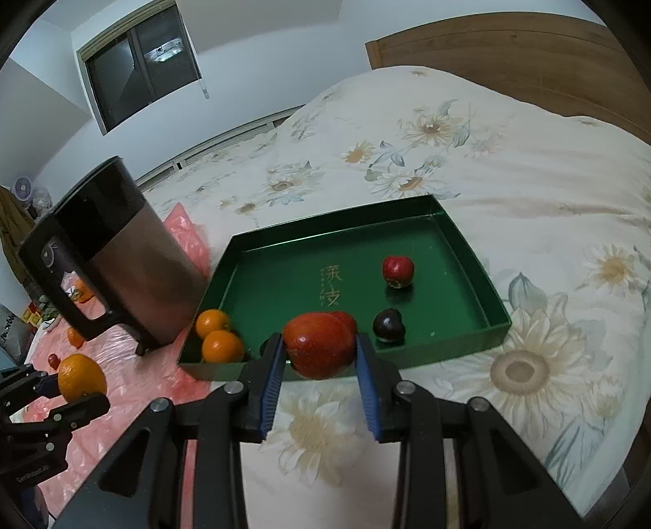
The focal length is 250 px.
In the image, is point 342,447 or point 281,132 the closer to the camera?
point 342,447

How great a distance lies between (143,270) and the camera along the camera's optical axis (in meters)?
0.239

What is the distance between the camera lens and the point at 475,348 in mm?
168

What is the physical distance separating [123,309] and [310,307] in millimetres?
233

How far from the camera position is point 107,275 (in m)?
0.207

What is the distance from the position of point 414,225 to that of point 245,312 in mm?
244

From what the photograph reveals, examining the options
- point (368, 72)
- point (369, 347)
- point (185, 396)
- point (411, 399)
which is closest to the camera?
point (411, 399)

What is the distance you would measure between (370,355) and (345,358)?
1.3 cm

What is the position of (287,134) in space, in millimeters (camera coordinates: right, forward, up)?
(-150, 925, 530)

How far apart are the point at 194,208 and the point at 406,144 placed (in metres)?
0.573

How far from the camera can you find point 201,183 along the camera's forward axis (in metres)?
0.834

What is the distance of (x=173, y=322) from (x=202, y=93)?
1.921 metres

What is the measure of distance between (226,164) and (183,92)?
1.167m

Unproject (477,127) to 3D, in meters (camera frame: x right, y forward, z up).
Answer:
(0.325, 0.411, 0.295)

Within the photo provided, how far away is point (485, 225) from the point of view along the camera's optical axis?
11.00 inches

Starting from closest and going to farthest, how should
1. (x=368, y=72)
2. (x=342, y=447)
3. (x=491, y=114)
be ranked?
(x=342, y=447) < (x=491, y=114) < (x=368, y=72)

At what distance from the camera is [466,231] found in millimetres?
285

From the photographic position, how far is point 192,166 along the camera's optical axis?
4.017ft

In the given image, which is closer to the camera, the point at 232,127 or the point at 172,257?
the point at 172,257

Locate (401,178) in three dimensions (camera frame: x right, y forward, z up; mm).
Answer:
(137, 423, 155)

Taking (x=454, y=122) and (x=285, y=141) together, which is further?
(x=285, y=141)

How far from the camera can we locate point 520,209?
273 mm

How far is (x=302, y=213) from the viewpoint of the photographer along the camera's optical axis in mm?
425
